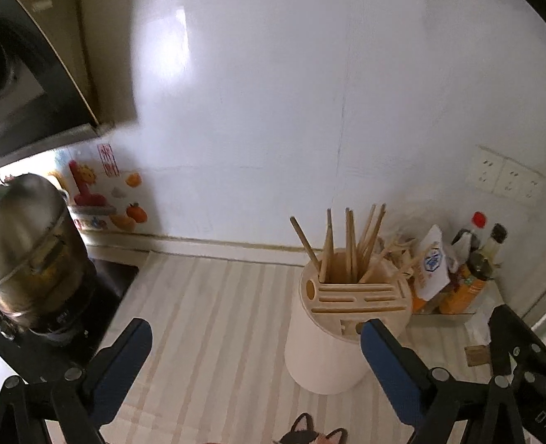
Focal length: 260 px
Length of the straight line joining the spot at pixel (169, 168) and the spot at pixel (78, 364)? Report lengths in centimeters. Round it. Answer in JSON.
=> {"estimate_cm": 46}
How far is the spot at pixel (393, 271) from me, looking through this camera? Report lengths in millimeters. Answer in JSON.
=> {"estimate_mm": 306}
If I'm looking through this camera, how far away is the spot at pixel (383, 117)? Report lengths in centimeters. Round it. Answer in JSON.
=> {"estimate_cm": 36}
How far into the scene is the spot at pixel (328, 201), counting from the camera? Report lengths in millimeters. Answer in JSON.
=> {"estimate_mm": 478}
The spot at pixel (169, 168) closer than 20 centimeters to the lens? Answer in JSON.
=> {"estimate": false}
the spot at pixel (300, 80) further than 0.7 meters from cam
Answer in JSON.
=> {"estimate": false}
